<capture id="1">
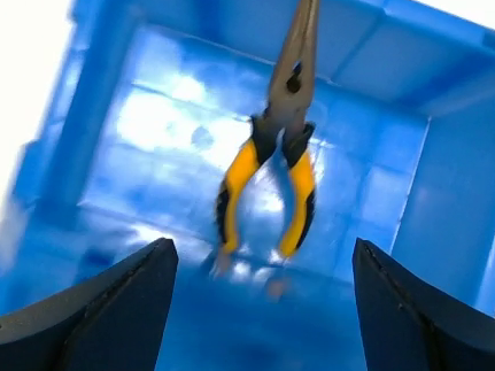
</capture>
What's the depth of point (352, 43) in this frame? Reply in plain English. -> It's 23.2 cm away.
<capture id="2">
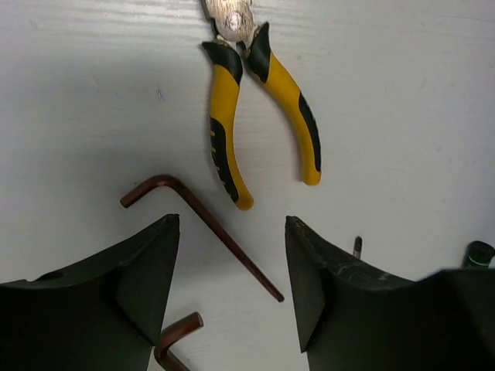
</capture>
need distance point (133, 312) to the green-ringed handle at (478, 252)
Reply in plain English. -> Around 30.5 cm.
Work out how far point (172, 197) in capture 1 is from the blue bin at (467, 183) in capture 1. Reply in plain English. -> Roughly 17.7 cm.
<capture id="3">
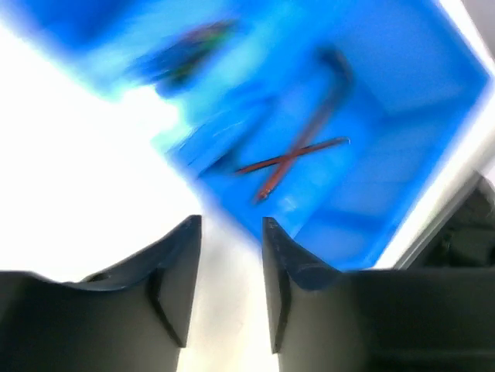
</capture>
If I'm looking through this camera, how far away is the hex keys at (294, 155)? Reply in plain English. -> Around 33.6 cm.
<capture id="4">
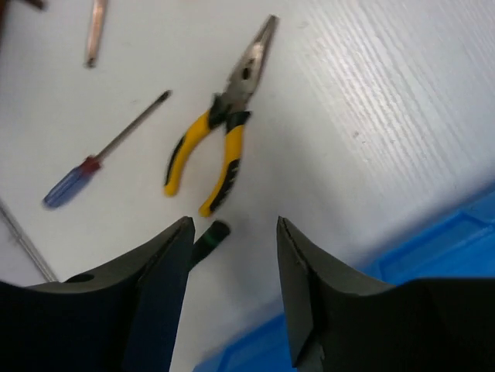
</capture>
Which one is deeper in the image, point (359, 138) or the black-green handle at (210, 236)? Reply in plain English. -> I think the black-green handle at (210, 236).
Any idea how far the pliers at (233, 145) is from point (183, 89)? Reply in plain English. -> About 6.7 cm apart.
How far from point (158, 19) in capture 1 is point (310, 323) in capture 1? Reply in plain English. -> Looks like 21.9 cm.
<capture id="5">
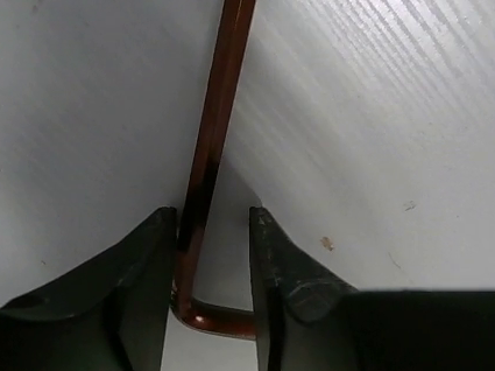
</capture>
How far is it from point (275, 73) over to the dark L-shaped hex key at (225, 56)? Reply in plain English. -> Roughly 1.6 cm.
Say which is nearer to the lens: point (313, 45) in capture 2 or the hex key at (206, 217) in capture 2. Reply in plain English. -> That's point (313, 45) in capture 2.
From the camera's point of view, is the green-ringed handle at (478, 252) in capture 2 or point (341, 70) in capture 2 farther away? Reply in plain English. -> The green-ringed handle at (478, 252) in capture 2, it's more distant.
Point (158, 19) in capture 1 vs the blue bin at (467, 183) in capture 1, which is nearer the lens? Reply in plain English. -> The blue bin at (467, 183) in capture 1 is nearer the lens.
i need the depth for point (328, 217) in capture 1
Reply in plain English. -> Depth: 29.8 cm.
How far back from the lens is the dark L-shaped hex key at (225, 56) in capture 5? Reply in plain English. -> Looks like 12.4 cm.
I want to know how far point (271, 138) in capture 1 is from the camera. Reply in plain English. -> It's roughly 23.2 cm from the lens.
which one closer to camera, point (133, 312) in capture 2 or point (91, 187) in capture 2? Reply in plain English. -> Looks like point (133, 312) in capture 2.
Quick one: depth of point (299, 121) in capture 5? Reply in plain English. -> 13.7 cm from the camera.
